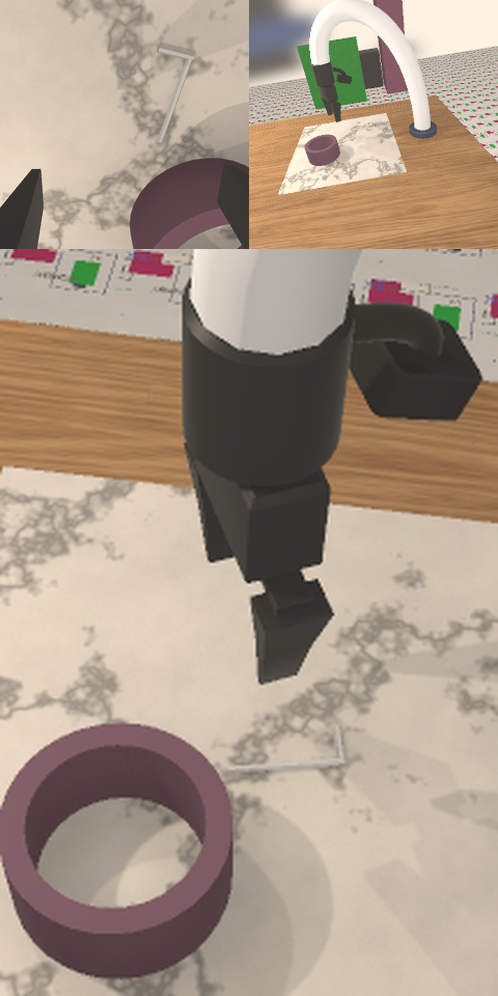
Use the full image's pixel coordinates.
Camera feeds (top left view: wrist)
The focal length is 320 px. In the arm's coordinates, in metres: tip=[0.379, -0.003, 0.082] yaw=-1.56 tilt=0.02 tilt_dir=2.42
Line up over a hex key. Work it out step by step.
Hex key: at (178, 86)
Spot straight below the gripper: (114, 111)
Offset right in the picture ≈ 0.036 m
Offset up in the picture ≈ 0.016 m
Picture right, in the arm's axes = (cos(yaw), sin(yaw)) = (cos(-1.56), sin(-1.56)) = (0.011, -1.000)
Picture up, in the arm's axes = (-sin(yaw), cos(yaw)) = (1.000, 0.011)
Move = offset right × picture right + offset up × picture up = 0.036 × (0.011, -1.000) + 0.016 × (1.000, 0.011) = (0.016, -0.036) m
Target = tip + move = (0.379, -0.003) + (0.016, -0.036) = (0.395, -0.039) m
Length of the move = √(0.016² + (-0.036)²) = 0.039 m
Lined up already (within 0.02 m)? 0.039 ≥ 0.02, so no
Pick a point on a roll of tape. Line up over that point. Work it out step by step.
Roll of tape: at (181, 204)
Spot straight below the gripper: (114, 111)
Offset right in the picture ≈ 0.035 m
Offset up in the picture ≈ -0.040 m
Picture right, in the arm's axes = (cos(yaw), sin(yaw)) = (cos(-1.56), sin(-1.56)) = (0.011, -1.000)
Picture up, in the arm's axes = (-sin(yaw), cos(yaw)) = (1.000, 0.011)
Move = offset right × picture right + offset up × picture up = 0.035 × (0.011, -1.000) + (-0.040) × (1.000, 0.011) = (-0.040, -0.035) m
Target = tip + move = (0.379, -0.003) + (-0.040, -0.035) = (0.339, -0.038) m
Length of the move = √((-0.040)² + (-0.035)²) = 0.053 m
Lined up already (within 0.02 m)? 0.053 ≥ 0.02, so no
